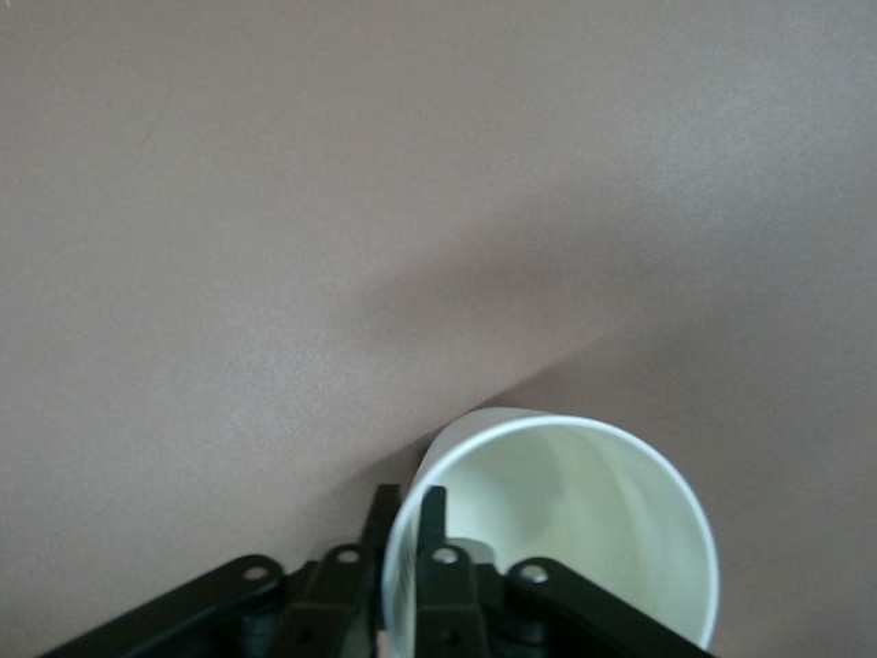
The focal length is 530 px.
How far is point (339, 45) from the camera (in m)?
0.20
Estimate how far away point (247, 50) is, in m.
0.20
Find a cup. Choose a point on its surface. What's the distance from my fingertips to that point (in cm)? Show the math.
Where the fingertips would meet: pixel (409, 535), depth ≈ 16.4 cm
Cup: pixel (570, 490), depth ≈ 20.0 cm
Ahead = object depth − fingertip depth = 20.0 − 16.4 = 3.6 cm
Right of the fingertips ≈ 5.8 cm
Down from the fingertips ≈ -0.4 cm
Distance = √(ahead² + right² + down²) = √(3.6² + 5.8² + (-0.4)²) = 6.8 cm
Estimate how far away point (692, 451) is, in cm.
20.0
